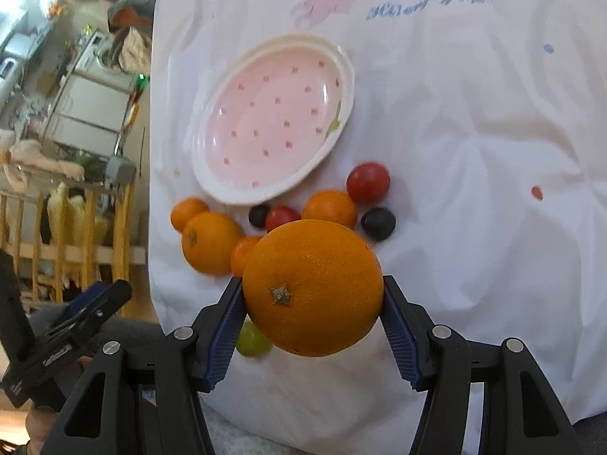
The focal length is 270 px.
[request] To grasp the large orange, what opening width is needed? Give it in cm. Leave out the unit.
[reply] 5.6
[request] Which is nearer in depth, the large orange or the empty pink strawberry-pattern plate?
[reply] large orange
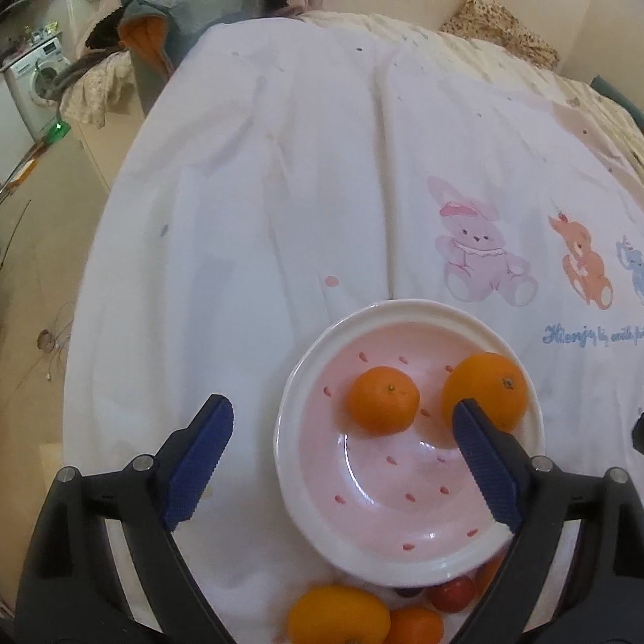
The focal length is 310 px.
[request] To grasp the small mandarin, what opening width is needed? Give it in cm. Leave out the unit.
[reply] 4.6
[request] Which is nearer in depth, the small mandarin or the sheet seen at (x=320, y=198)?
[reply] small mandarin
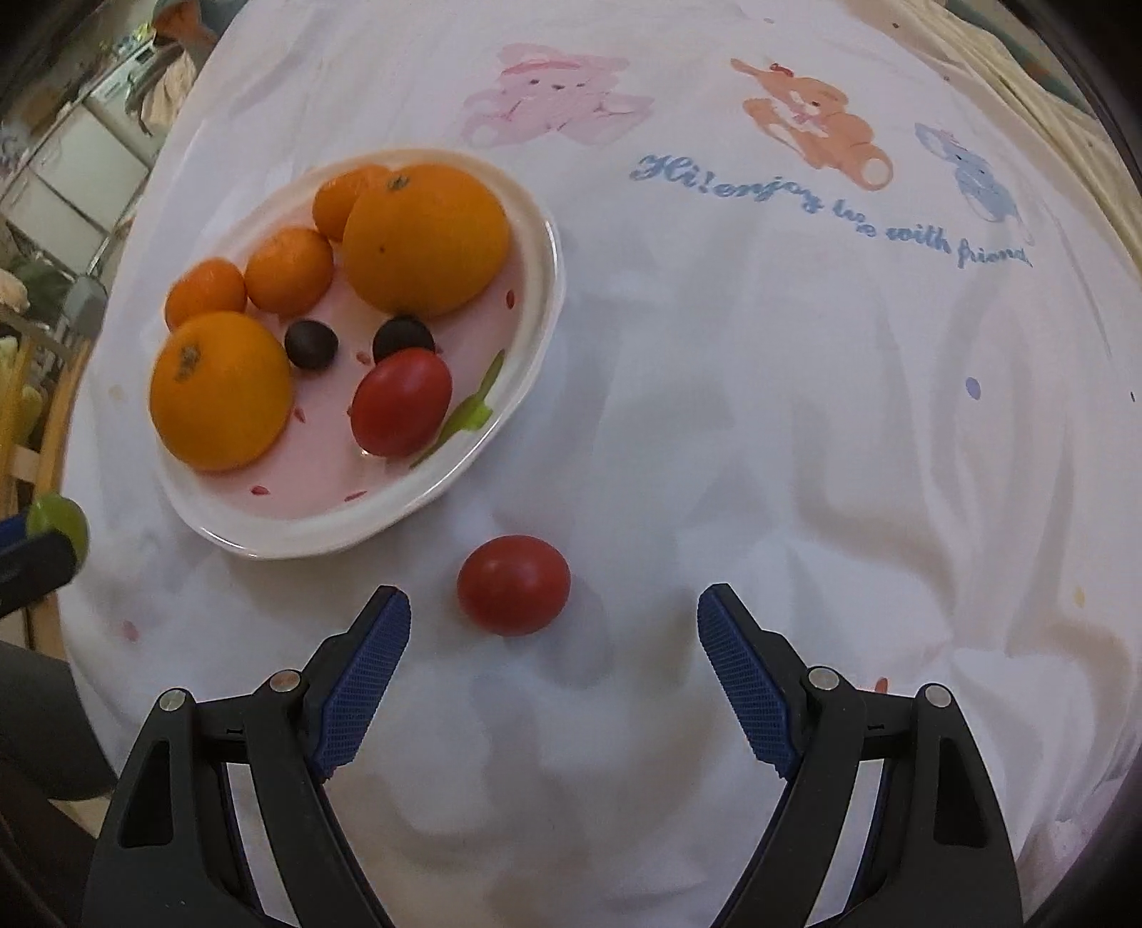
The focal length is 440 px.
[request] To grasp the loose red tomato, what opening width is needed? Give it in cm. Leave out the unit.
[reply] 3.3
